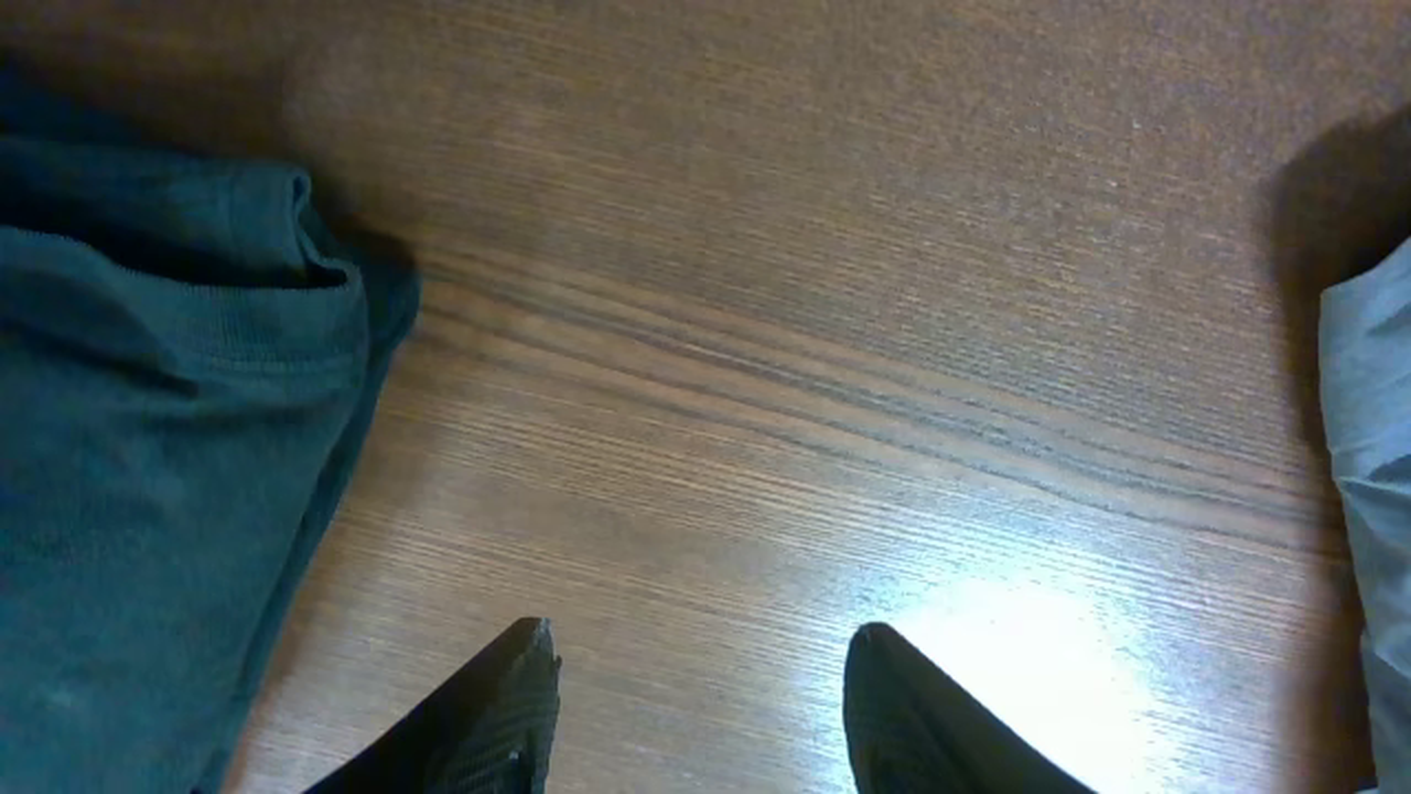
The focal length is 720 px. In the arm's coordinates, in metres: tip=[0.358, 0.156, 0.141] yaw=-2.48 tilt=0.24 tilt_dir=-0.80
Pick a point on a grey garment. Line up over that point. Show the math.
Grey garment: at (1363, 334)
Going straight down, the gripper lands at: (713, 412)
Offset right in the image: about 0.186 m
Offset up in the image: about 0.032 m
Image right, in the arm's axes = (cos(yaw), sin(yaw)) = (cos(-2.48), sin(-2.48)) = (-0.789, -0.614)
Image up, in the arm's axes = (-sin(yaw), cos(yaw)) = (0.614, -0.789)
Move = offset right * image right + offset up * image up = 0.186 * (-0.789, -0.614) + 0.032 * (0.614, -0.789) = (-0.127, -0.139) m
Goal = tip + move = (0.358, 0.156) + (-0.127, -0.139) = (0.231, 0.017) m
Length of the move = sqrt((-0.127)^2 + (-0.139)^2) = 0.188 m
Lined up before moving (within 0.02 m)? 0.188 >= 0.02, so no
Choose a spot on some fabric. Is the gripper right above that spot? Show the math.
Fabric: at (203, 329)
Going straight down, the gripper lands at: (713, 412)
Offset right in the image: about -0.150 m
Offset up in the image: about 0.031 m
Image right, in the arm's axes = (cos(yaw), sin(yaw)) = (cos(-2.48), sin(-2.48)) = (-0.789, -0.614)
Image up, in the arm's axes = (-sin(yaw), cos(yaw)) = (0.614, -0.789)
Move = offset right * image right + offset up * image up = -0.150 * (-0.789, -0.614) + 0.031 * (0.614, -0.789) = (0.137, 0.068) m
Goal = tip + move = (0.358, 0.156) + (0.137, 0.068) = (0.495, 0.224) m
Length of the move = sqrt(0.137^2 + 0.068^2) = 0.153 m
Lined up (within 0.02 m)? 0.153 >= 0.02, so no
